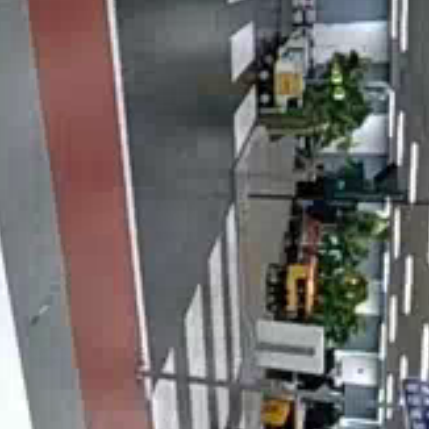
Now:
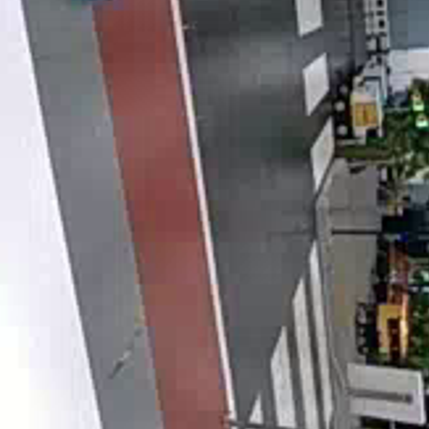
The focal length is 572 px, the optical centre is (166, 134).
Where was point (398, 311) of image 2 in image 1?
[306, 272]
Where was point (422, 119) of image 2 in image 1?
[339, 92]
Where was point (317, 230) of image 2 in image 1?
[235, 193]
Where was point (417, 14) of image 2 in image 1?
out of view
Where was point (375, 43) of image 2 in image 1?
[300, 15]
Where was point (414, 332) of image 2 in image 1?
[319, 292]
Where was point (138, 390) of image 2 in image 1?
[55, 342]
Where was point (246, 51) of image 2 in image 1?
[176, 15]
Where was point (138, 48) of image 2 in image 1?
[68, 5]
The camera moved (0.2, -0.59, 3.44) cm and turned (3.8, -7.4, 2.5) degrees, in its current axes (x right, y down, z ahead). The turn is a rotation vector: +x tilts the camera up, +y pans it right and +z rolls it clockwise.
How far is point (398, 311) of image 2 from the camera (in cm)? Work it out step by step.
Same point in image 1: (306, 272)
Lens distortion: small
Without the rotation = (306, 272) rotated by (-3.8, 7.4, -2.5) degrees = (398, 311)
Shift in x = 398 - 398 = 0 px, too small to triangulate
Depth by eye: about 849.3 cm
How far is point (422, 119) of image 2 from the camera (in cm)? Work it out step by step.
Same point in image 1: (339, 92)
Lens distortion: small
Without the rotation = (339, 92) rotated by (-3.8, 7.4, -2.5) degrees = (421, 119)
Shift in x = 421 - 422 = -1 px, too small to triangulate
Depth by eye: about 873.0 cm
